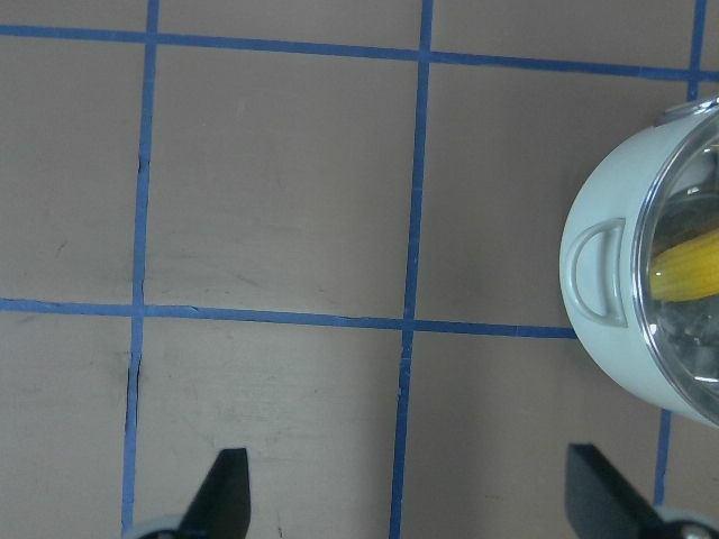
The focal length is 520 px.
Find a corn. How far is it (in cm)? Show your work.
Position in the image: (685, 272)
Endpoints: (684, 243), (684, 300)
Apparent size = 300 − 243 = 57 px
Physical size ≈ 4.4 cm
Distance = focal length × physical size ÷ apparent size = 520 × 4.4 ÷ 57 = 40.1 cm
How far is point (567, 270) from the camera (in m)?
0.345
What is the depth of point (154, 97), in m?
0.449
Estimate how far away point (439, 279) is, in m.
0.460
